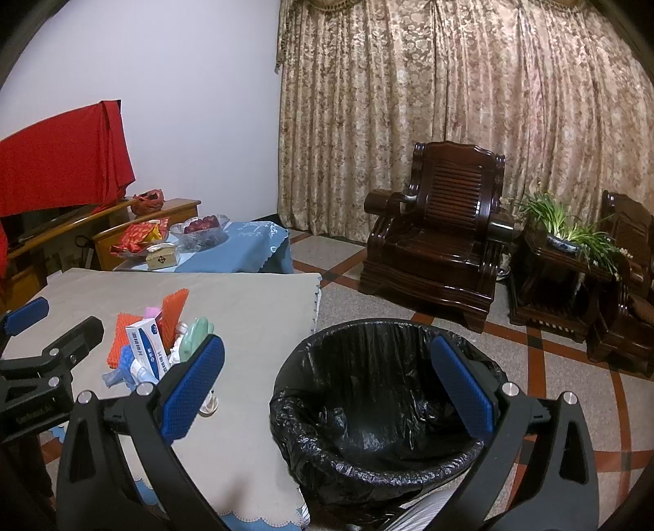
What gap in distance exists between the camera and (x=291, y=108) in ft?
7.46

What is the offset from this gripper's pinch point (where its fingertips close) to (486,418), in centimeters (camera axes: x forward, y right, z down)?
(-7.1, 5.0, 1.2)

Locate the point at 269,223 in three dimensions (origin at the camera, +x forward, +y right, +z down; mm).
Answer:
(1220, -293, -225)

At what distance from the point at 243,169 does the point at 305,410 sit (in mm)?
2422

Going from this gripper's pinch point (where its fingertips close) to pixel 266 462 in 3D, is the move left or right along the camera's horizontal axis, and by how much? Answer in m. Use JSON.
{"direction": "left", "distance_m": 0.081}

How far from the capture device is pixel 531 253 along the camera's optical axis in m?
1.12

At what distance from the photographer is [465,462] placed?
0.623 feet

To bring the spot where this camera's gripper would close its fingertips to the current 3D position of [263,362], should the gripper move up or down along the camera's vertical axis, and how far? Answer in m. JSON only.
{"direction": "down", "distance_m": 0.131}

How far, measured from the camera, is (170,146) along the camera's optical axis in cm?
155.3

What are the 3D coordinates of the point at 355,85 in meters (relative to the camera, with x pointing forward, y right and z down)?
(1.831, 0.248, -1.667)

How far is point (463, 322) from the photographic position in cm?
124.5

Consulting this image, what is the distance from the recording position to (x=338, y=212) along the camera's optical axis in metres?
2.42

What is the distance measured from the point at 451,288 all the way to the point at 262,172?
7.121 ft

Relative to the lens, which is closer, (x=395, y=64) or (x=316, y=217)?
(x=395, y=64)

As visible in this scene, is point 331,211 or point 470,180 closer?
point 470,180

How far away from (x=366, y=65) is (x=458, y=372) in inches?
98.10

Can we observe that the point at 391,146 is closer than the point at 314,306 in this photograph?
No

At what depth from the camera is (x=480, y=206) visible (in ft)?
4.77

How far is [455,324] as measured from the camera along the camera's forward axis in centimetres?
123.1

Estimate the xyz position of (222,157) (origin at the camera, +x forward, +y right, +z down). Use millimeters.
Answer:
(2025, -982, -1026)

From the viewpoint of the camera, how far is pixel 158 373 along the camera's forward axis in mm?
321

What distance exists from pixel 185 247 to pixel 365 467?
932 mm

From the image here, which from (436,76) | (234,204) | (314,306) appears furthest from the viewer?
(234,204)

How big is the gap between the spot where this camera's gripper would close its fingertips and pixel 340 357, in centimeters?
34.3

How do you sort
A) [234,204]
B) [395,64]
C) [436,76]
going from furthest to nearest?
1. [234,204]
2. [395,64]
3. [436,76]

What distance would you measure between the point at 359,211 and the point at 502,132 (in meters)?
1.49

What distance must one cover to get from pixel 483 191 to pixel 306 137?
174.8 centimetres
